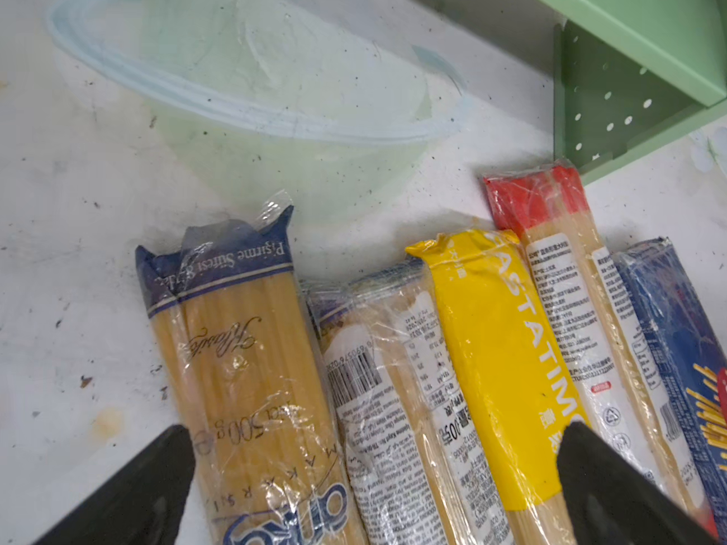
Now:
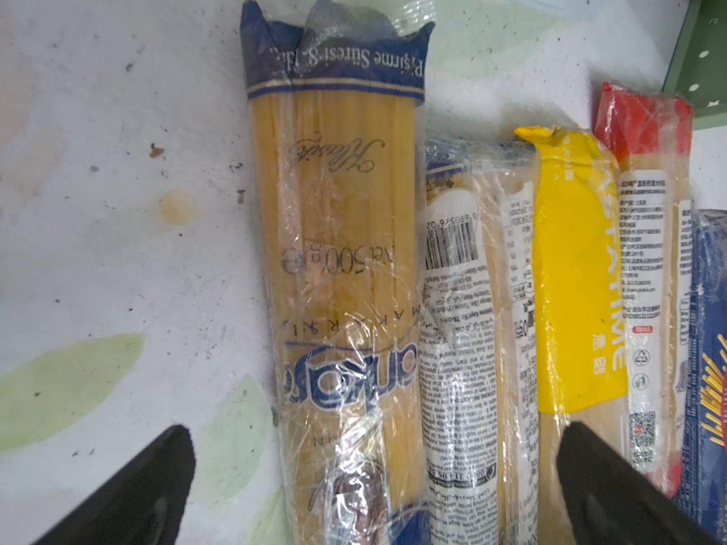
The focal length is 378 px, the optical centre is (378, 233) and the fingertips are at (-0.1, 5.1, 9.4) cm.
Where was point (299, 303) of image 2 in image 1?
[214, 480]
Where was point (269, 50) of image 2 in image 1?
[154, 280]
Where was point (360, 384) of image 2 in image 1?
[284, 543]
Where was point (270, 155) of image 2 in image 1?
[171, 358]
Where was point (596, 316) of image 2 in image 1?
[535, 392]
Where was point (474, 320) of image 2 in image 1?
[393, 441]
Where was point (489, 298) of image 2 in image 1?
[403, 416]
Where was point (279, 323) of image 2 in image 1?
[204, 503]
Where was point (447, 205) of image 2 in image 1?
[343, 343]
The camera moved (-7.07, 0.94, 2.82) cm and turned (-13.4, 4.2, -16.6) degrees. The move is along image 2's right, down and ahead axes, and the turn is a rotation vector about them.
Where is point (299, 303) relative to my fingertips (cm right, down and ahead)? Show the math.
In image 1: (214, 480)
Lens distortion: small
With the camera's turn undone = (214, 480) rotated by (13.4, -4.2, 16.6) degrees = (150, 322)
Parallax in x = 150 - 299 = -149 px
Pixels from centre = 150 - 378 = -228 px
Depth = (focal length · move right - pixels from centre · move ahead) / parallax = (378 · (-7.07) - (-228) · 2.82) / (-149) = (-2672.46 - (-642.96)) / (-149) = -2029.5 / (-149) = 13.6 cm
Right of the camera = (x - centre x) · depth / focal length = (299 - 378) · 13.6 / 378 = -2.8 cm
Down from the camera = (y - centre y) · depth / focal length = (303 - 233) · 13.6 / 378 = 2.5 cm
Offset = (right, down, depth) - fingertips = (-2.8, 2.5, 13.6) - (-0.1, 5.1, 9.4) = (-2.7, -2.6, 4.2) cm
Between the fingers? no
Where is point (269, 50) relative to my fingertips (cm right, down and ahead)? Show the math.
In image 1: (154, 280)
Lens distortion: small
With the camera's turn undone = (154, 280) rotated by (13.4, -4.2, 16.6) degrees = (119, 118)
Parallax in x = 119 - 269 = -150 px
Pixels from centre = 119 - 378 = -259 px
Depth = (focal length · move right - pixels from centre · move ahead) / parallax = (378 · (-7.07) - (-259) · 2.82) / (-150) = (-2672.46 - (-730.38)) / (-150) = -1942.08 / (-150) = 12.9 cm
Right of the camera ≈ -3.7 cm
Down from the camera ≈ -5.9 cm
Offset = (right, down, depth) - fingertips = (-3.7, -5.9, 12.9) - (-0.1, 5.1, 9.4) = (-3.6, -11.0, 3.5) cm
Between the fingers? no
